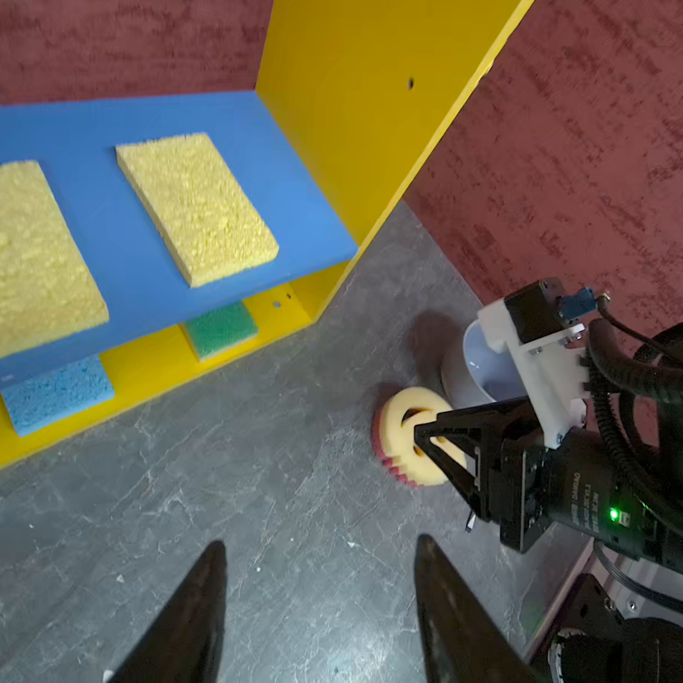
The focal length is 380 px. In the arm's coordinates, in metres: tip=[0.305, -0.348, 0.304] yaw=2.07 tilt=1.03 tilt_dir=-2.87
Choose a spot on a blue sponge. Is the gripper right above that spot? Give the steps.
Blue sponge: at (69, 390)
Where the gripper would land: (198, 573)
Gap right in the image ≈ -0.129 m
Gap up in the image ≈ 0.129 m
Image right, in the arm's axes = (cos(yaw), sin(yaw)) = (cos(2.07), sin(2.07)) = (-0.479, 0.878)
Image up, in the arm's axes = (-sin(yaw), cos(yaw)) = (-0.878, -0.479)
Move = gap right · image right + gap up · image up = -0.129 · (-0.479, 0.878) + 0.129 · (-0.878, -0.479) = (-0.051, -0.175) m
New position = tip + move = (0.305, -0.348) + (-0.051, -0.175) = (0.254, -0.523) m
Length of the move = √((-0.051)² + (-0.175)²) = 0.182 m
Lined up (within 0.02 m)? 0.182 ≥ 0.02, so no
